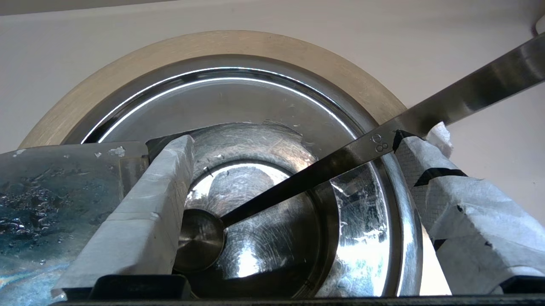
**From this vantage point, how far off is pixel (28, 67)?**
19.5cm

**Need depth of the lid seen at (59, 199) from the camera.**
13.1cm

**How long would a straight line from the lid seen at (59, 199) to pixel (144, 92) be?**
8.8cm

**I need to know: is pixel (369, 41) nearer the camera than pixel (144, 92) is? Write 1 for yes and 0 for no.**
0

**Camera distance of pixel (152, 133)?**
18.8cm

